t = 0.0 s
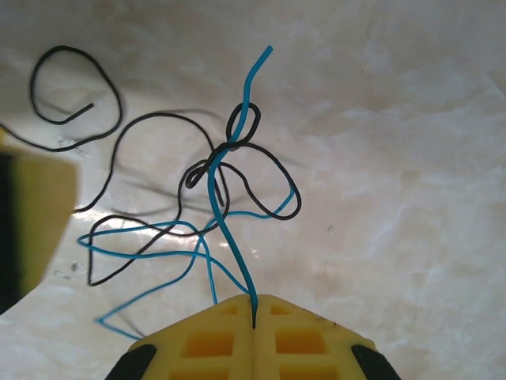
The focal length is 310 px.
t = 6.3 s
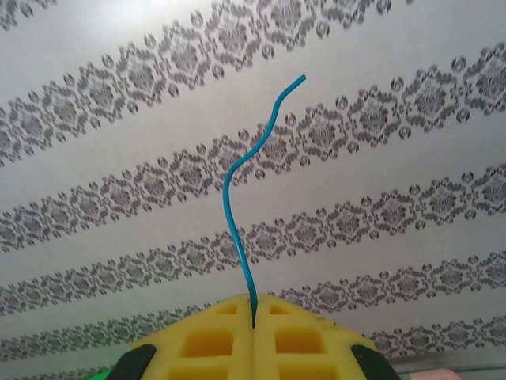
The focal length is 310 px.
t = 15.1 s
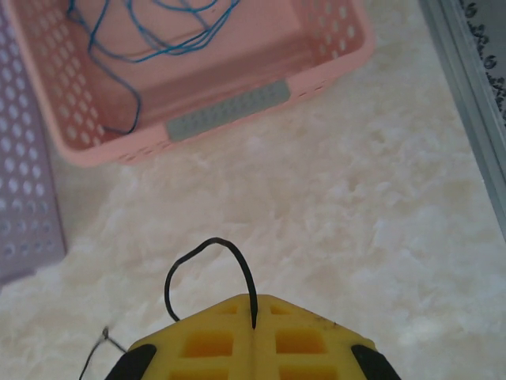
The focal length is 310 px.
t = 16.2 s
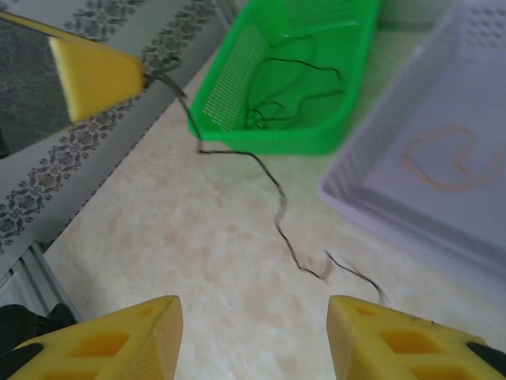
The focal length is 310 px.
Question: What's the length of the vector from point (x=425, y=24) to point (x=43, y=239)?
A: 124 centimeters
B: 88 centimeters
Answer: B

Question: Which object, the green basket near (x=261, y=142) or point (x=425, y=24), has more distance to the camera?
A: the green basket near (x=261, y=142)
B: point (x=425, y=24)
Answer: B

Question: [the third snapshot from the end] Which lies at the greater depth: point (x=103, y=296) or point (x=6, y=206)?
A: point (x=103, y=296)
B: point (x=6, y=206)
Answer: A

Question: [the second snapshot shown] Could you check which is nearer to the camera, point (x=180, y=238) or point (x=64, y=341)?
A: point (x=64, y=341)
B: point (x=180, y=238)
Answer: B

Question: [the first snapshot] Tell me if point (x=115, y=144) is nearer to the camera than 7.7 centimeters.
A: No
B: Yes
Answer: A

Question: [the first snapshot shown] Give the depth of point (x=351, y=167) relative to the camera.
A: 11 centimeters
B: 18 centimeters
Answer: B

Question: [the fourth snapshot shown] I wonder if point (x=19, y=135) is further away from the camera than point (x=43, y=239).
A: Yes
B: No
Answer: B

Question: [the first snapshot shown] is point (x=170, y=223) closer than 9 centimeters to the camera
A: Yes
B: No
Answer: B

